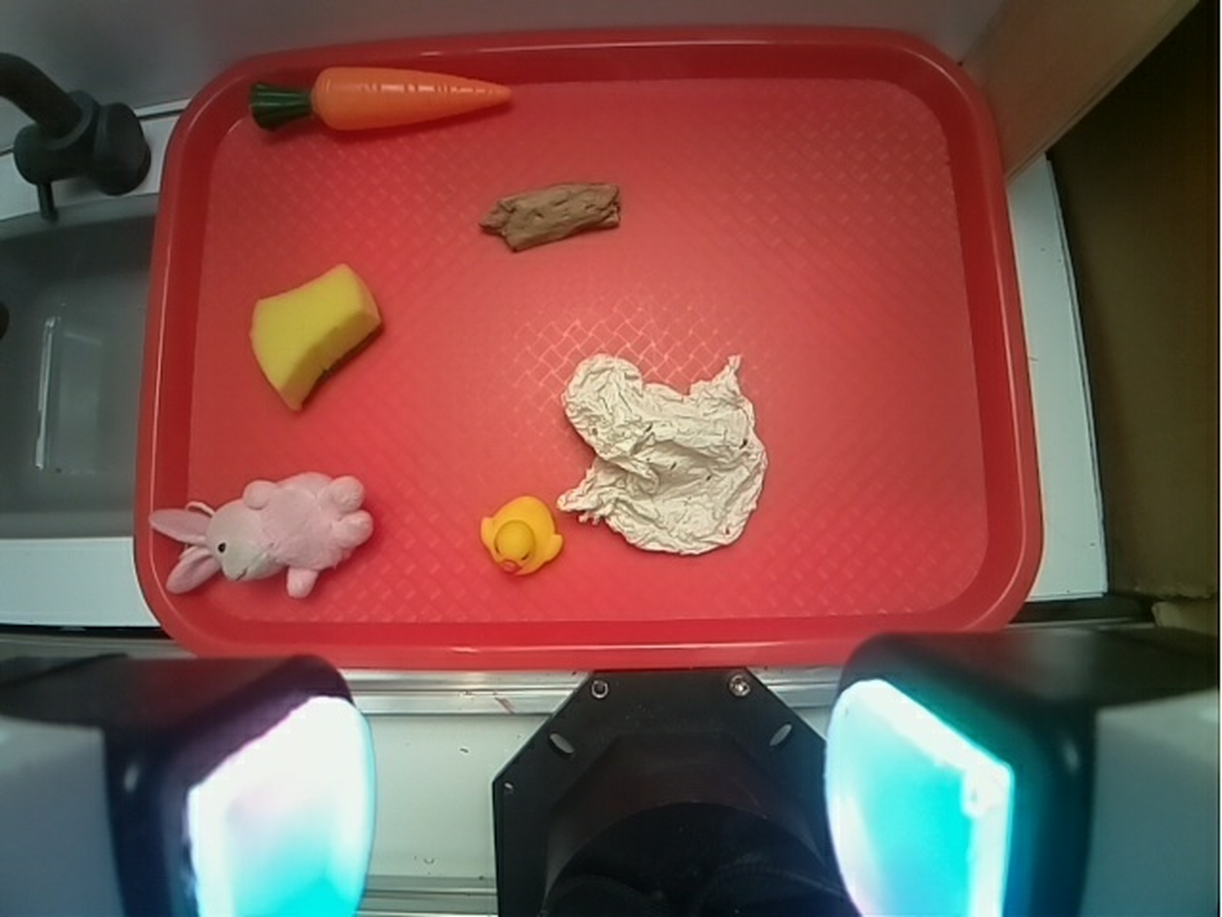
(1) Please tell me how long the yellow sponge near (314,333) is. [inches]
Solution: 2.3in
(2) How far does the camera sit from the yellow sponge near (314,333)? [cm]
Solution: 27.0cm
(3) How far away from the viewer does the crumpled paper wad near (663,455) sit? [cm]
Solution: 26.5cm
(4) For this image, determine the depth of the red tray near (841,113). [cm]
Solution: 30.1cm
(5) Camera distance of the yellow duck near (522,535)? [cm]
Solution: 27.0cm
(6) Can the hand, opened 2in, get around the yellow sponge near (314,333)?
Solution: yes
